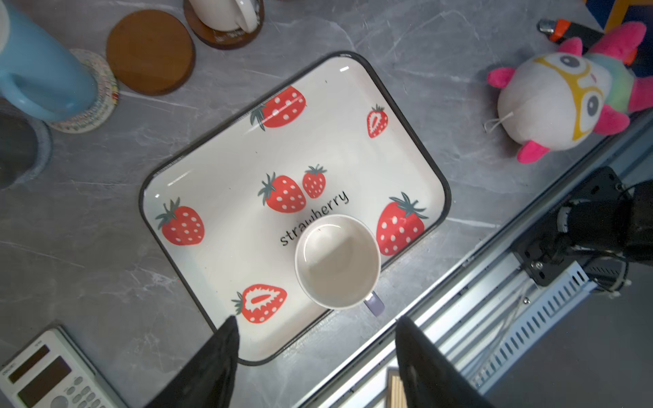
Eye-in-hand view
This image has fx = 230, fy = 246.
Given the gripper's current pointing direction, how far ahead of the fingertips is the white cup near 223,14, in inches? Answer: For the fingertips to be even with the white cup near 223,14, the arm must advance 11.6 inches.
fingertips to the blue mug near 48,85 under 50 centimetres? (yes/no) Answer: yes
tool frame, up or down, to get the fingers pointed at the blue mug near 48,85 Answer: For pointing at the blue mug near 48,85, the required vertical shift in the end effector's frame is up.
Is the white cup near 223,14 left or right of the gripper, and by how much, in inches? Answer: Lining my fingers up with the white cup near 223,14 takes a sideways move of 4.5 inches left.
